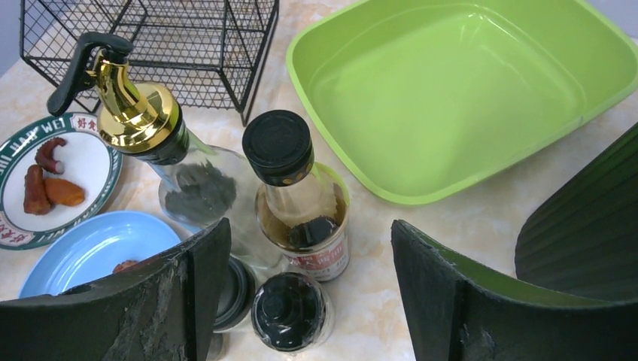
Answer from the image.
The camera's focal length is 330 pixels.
Please report the offset of the gold pourer from the fingertips as a signed x, y, z triple in meters along the camera axes x forward, y right, z up. Answer: (-0.010, -0.074, 0.048)
